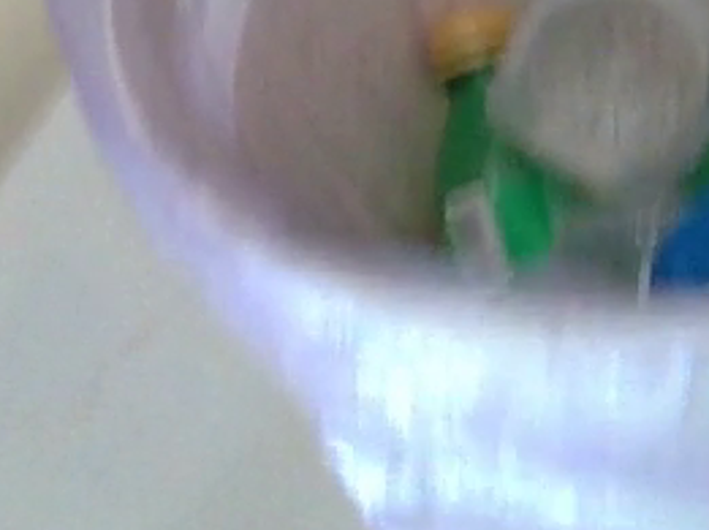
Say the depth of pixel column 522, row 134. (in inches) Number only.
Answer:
12.3
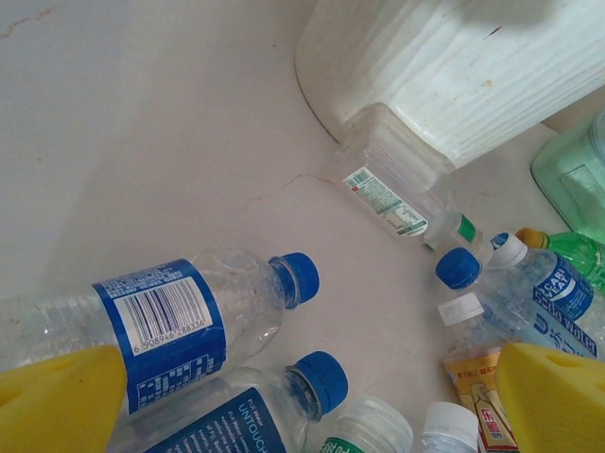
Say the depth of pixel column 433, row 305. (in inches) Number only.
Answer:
12.4
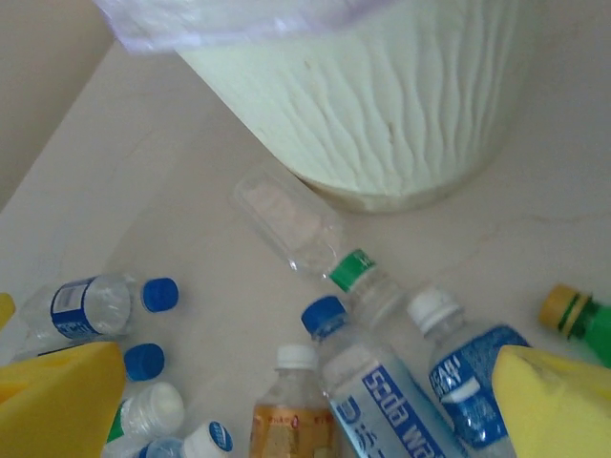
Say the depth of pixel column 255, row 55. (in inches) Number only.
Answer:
6.4
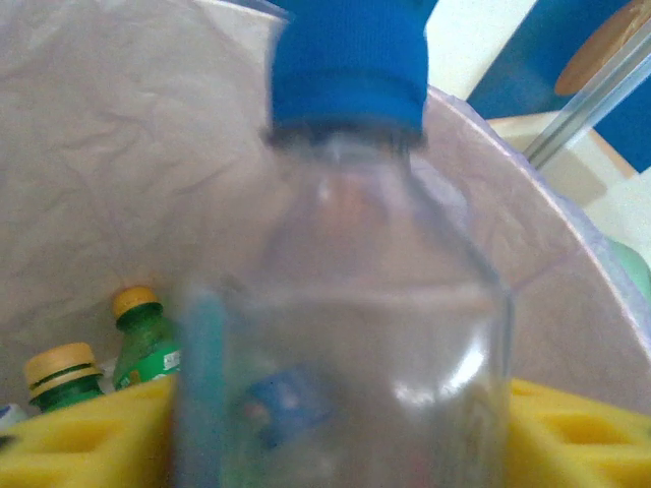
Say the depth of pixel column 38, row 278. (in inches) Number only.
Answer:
8.3
